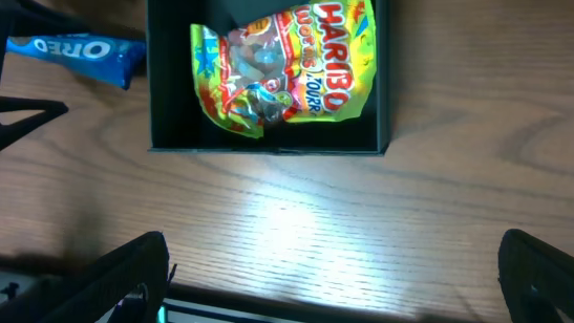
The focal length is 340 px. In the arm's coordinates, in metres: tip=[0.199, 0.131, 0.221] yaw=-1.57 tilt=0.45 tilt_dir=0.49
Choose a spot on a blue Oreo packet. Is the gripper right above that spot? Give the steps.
Blue Oreo packet: pixel (102, 57)
Spot straight below the gripper: (384, 162)
Gap right in the image ≈ -0.283 m
Gap up in the image ≈ 0.102 m
Image right, in the arm's axes = (cos(yaw), sin(yaw)) = (cos(-1.57), sin(-1.57)) = (0.001, -1.000)
Image up, in the arm's axes = (-sin(yaw), cos(yaw)) = (1.000, 0.001)
Move = gap right × image right + gap up × image up = -0.283 × (0.001, -1.000) + 0.102 × (1.000, 0.001) = (0.102, 0.283) m
New position = tip + move = (0.199, 0.131) + (0.102, 0.283) = (0.301, 0.414) m
Length of the move = √(0.102² + 0.283²) = 0.301 m
Lined up (within 0.02 m)? 0.301 ≥ 0.02, so no
